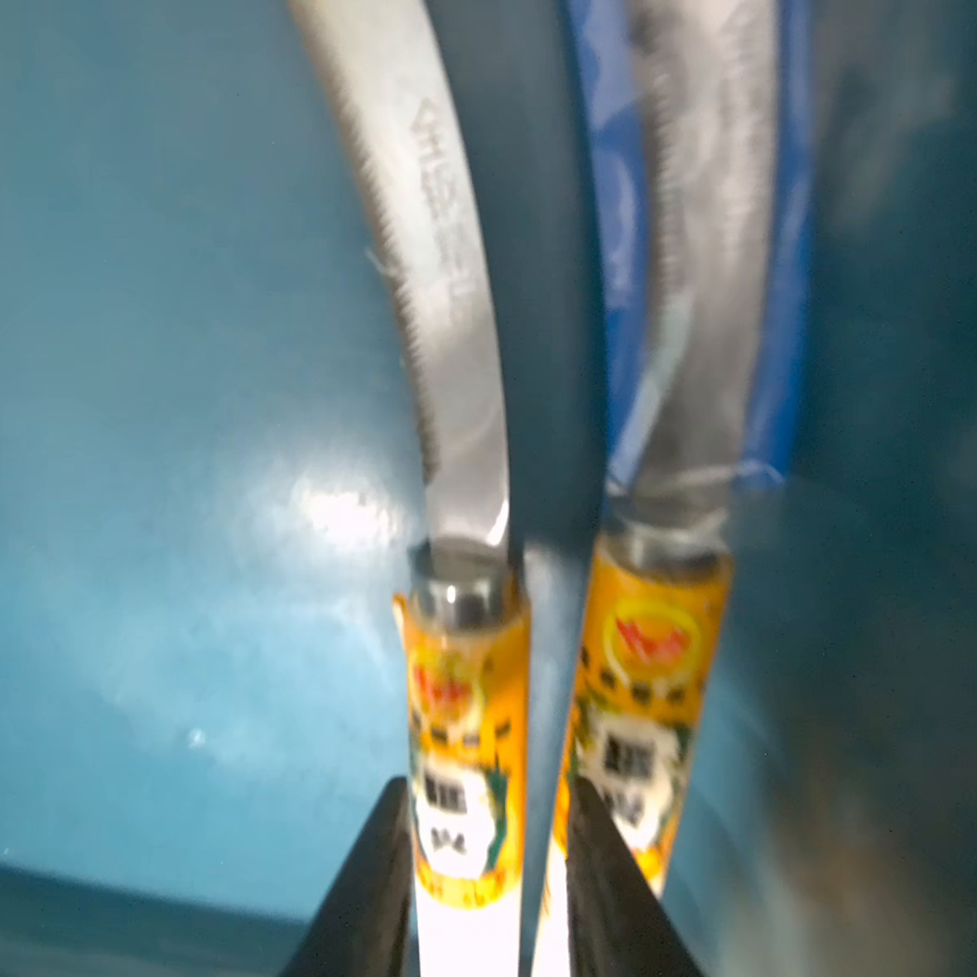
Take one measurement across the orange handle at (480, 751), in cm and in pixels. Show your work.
Actual size ≈ 2.0 cm
Endpoints: (411, 751), (525, 751)
Apparent size = 525 - 411 = 114 px
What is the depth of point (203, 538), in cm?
10.3
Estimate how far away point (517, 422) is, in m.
0.09
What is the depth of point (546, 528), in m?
0.09
